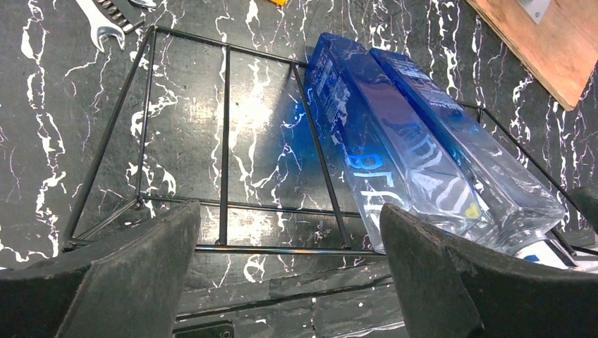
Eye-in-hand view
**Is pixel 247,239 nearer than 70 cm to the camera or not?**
Yes.

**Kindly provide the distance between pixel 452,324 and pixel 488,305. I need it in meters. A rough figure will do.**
0.02 m.

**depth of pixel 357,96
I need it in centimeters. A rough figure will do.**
27 cm.

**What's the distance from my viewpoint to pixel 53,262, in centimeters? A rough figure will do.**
8 cm.

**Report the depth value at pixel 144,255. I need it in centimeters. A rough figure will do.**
10 cm.

